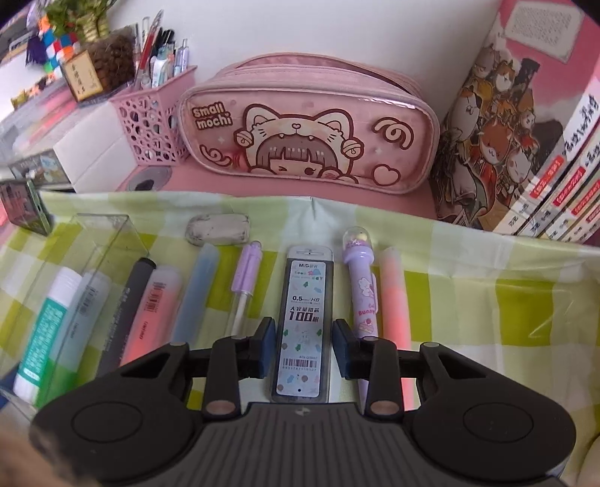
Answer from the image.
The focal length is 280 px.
What distance separates the surface at (423, 338) from the camera? Roughly is fine. Tell me briefly.
About 16 cm.
What distance separates the pencil case seen at (308, 127) from the camera? Roughly is fine. Tell me briefly.
About 20 cm.
What distance separates the purple pen seen at (362, 285) from the camera? Roughly is fine. Tell me briefly.
About 17 cm.
What distance separates the pink highlighter seen at (394, 296) from the camera? Roughly is fine. Tell me briefly.
About 17 cm.
What distance separates the eraser seen at (218, 229) from the camera? Roughly is fine. Tell me briefly.
About 21 cm.
What distance separates the surface at (239, 66) from the camera? Roughly is fine. Tell me briefly.
About 21 cm.
Estimate, in the real 3D scene, the distance from the pencil case seen at (308, 127) to the purple pen seen at (362, 285). Roughly is fine. Tell me briefly.
About 13 cm apart.
Compare the lead refill case seen at (304, 318) with the surface at (348, 350): which one is closer to the camera? Answer in a sentence.
The nearer one is the surface at (348, 350).
